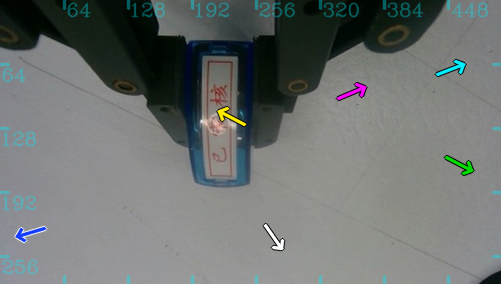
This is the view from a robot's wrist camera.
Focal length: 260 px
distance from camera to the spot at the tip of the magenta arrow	132 millimeters
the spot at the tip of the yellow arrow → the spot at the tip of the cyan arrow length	130 millimeters
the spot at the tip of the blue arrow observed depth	155 millimeters
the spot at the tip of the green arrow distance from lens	147 millimeters
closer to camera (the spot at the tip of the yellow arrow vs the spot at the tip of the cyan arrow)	The spot at the tip of the yellow arrow
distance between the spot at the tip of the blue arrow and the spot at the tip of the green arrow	272 millimeters
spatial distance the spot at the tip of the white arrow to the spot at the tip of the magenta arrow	106 millimeters
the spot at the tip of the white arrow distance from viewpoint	161 millimeters
